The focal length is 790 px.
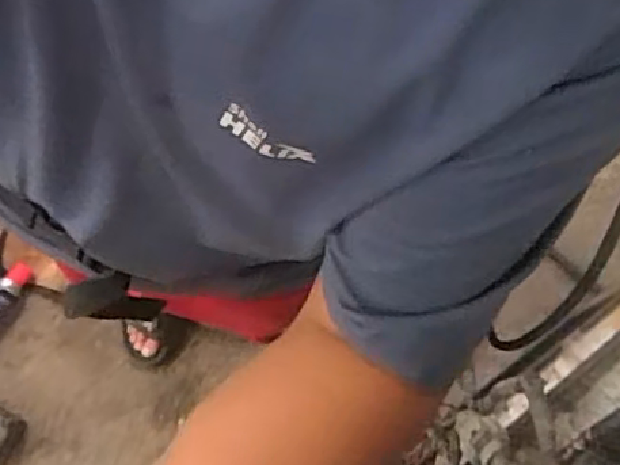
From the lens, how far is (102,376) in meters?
1.524

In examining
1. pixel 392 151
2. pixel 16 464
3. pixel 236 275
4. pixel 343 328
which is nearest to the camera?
pixel 392 151

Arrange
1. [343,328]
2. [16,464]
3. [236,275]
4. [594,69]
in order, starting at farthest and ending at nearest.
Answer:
1. [16,464]
2. [236,275]
3. [343,328]
4. [594,69]

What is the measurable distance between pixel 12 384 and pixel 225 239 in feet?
3.952

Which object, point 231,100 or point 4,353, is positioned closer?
point 231,100

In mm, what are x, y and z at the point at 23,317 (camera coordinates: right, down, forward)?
(-541, 158, 1564)

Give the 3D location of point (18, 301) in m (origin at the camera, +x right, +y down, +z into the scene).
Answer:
(-0.539, 0.124, 1.527)

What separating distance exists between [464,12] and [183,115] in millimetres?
134

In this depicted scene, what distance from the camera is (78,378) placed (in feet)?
5.006

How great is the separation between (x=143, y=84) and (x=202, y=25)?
0.182ft

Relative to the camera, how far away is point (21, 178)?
456 millimetres

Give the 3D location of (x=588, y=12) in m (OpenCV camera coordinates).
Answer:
(0.088, -0.070, 0.239)

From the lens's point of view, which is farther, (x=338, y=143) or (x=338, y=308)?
(x=338, y=308)

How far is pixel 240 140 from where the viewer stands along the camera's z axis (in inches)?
12.69

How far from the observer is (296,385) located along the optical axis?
381 mm

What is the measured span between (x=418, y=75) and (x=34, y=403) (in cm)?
140.5

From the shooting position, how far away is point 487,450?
21.69 inches

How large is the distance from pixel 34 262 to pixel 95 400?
0.285 m

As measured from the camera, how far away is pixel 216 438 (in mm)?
377

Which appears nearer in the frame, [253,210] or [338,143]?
[338,143]

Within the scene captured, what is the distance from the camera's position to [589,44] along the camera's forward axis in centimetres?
24.5

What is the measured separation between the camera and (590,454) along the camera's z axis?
573 millimetres

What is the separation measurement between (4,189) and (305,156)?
9.68 inches
